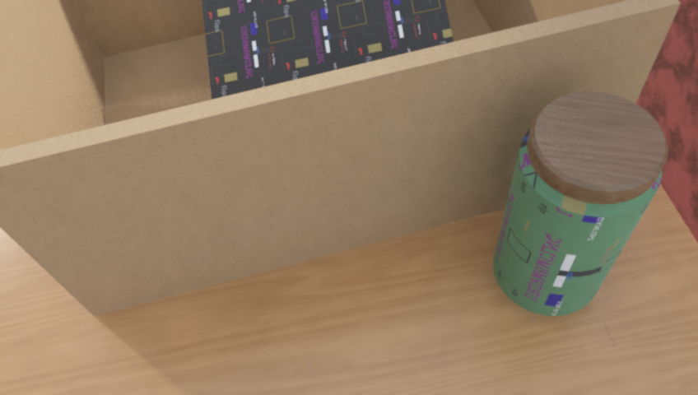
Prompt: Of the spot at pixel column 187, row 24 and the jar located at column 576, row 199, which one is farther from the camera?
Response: the spot at pixel column 187, row 24

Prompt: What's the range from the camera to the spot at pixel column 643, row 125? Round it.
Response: roughly 12 inches

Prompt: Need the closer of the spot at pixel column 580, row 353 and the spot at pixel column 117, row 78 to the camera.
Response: the spot at pixel column 580, row 353

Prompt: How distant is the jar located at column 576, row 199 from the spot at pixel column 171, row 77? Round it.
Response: roughly 16 inches

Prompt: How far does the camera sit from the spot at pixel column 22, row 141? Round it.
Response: roughly 14 inches

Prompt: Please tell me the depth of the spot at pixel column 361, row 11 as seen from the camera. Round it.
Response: roughly 19 inches

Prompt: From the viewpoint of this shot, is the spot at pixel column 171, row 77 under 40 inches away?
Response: yep

